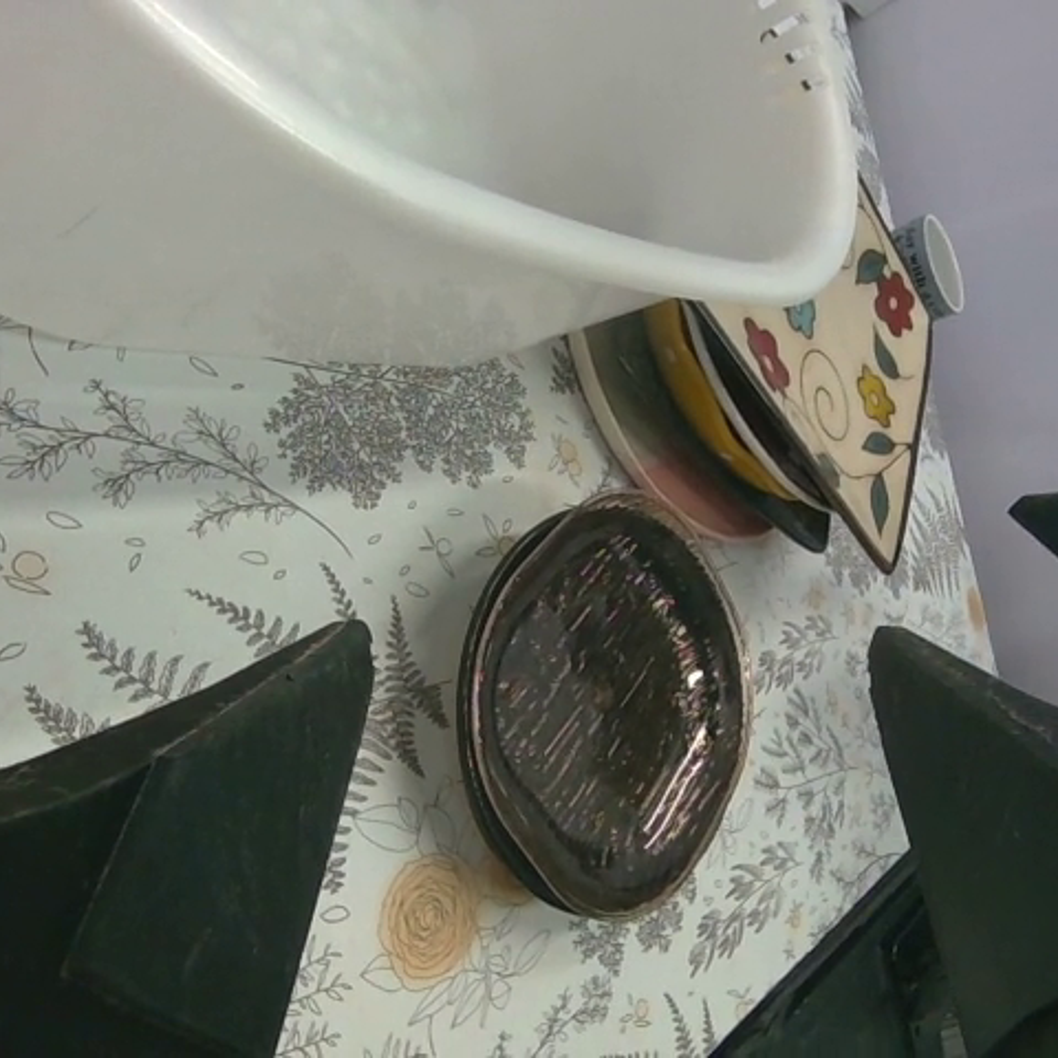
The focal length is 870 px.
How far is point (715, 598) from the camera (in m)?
0.37
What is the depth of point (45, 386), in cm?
22.3
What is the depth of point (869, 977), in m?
0.48
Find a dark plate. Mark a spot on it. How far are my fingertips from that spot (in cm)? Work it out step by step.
Where the fingertips would meet: pixel (618, 641), depth ≈ 14.9 cm
Dark plate: pixel (607, 695), depth ≈ 32.8 cm
Ahead = object depth − fingertip depth = 32.8 − 14.9 = 17.9 cm
Right of the fingertips ≈ -0.6 cm
Down from the fingertips ≈ 4.2 cm
Straight-line distance = √(ahead² + right² + down²) = √(17.9² + (-0.6)² + 4.2²) = 18.4 cm
